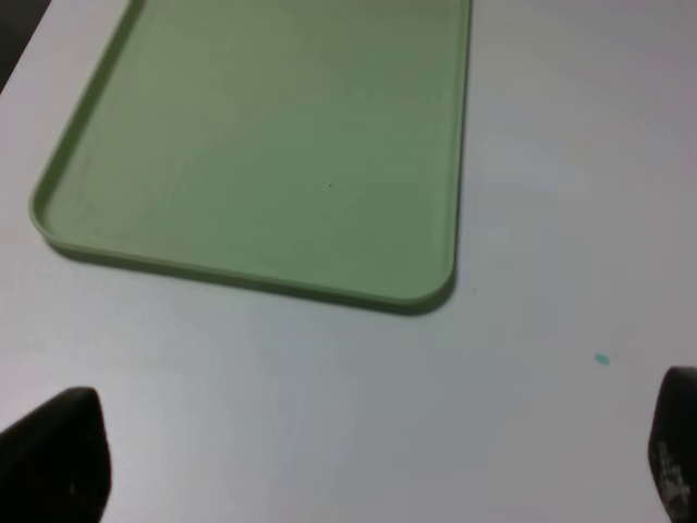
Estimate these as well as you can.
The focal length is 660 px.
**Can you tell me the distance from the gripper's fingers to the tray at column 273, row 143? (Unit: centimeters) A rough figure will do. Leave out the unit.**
37

